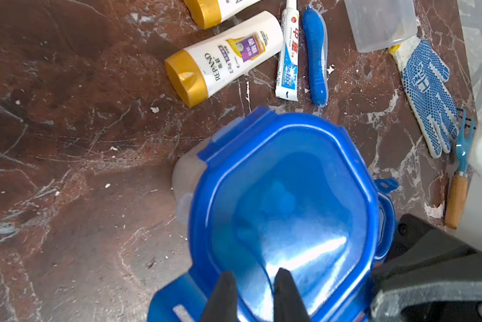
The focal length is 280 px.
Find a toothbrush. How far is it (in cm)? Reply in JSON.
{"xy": [313, 22], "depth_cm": 32.3}
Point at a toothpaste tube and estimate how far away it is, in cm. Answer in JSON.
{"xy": [288, 55], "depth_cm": 30.1}
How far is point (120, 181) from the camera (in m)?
0.21
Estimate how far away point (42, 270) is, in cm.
18.6
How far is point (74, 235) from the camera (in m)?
0.20
